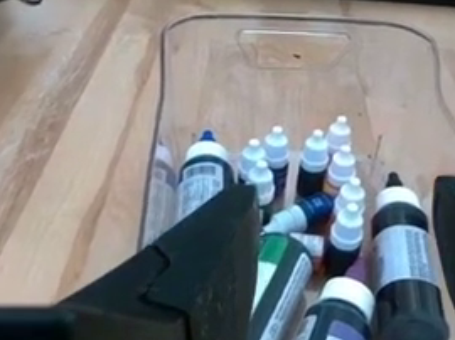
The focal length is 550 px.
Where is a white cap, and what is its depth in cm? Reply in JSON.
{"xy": [344, 288], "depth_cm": 26.2}
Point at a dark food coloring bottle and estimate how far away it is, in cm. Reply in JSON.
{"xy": [412, 320], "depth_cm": 24.8}
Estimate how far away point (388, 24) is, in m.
0.594
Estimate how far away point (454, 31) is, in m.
0.596
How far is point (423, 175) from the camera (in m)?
0.390
